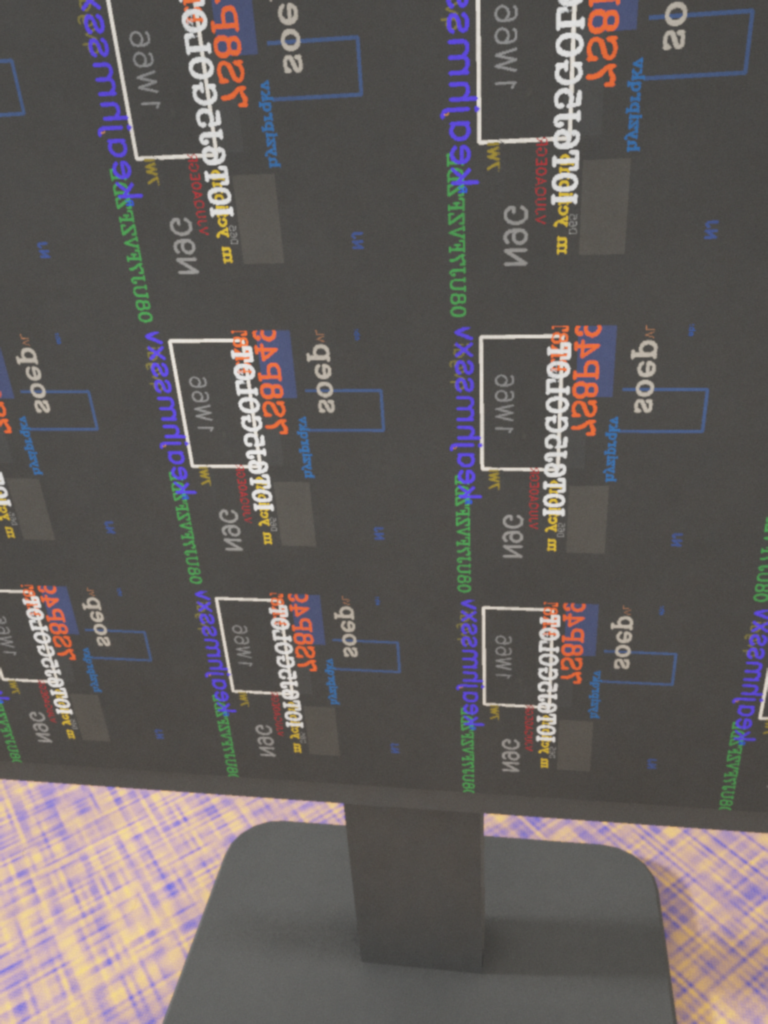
For this photo, is the point at (229, 793) or the point at (339, 813) closer to the camera?
a) the point at (339, 813)
b) the point at (229, 793)
Answer:
b
What's the spatial distance between the point at (711, 910) and the point at (192, 751)?
a) 450mm
b) 267mm
c) 159mm
Answer:
b
between the point at (288, 837) and the point at (452, 385) which is further from camera
a) the point at (452, 385)
b) the point at (288, 837)
Answer:
b
How far is the point at (452, 385) away from the point at (229, 793)?
a) 334mm
b) 194mm
c) 66mm
d) 113mm
Answer:
b
